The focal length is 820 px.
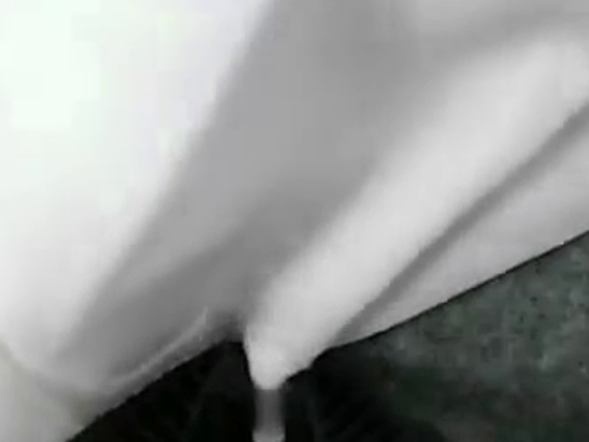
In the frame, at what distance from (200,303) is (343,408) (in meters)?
0.03

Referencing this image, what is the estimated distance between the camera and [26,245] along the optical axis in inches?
4.75

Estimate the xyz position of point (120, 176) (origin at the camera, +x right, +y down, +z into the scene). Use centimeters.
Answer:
(-2.5, -0.6, 11.8)

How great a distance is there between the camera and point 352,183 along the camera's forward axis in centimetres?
12.3

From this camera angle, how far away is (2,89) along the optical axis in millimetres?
119

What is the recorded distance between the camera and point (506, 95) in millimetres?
116

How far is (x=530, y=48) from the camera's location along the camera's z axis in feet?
0.38

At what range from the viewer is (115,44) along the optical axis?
0.12 m

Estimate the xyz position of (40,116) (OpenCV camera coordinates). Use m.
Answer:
(-0.037, -0.015, 0.119)

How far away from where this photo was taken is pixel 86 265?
0.12m

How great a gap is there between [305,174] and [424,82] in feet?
0.07

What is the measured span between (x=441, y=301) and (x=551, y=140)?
28mm

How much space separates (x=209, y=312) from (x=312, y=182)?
0.03 m

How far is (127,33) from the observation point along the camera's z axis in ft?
0.38
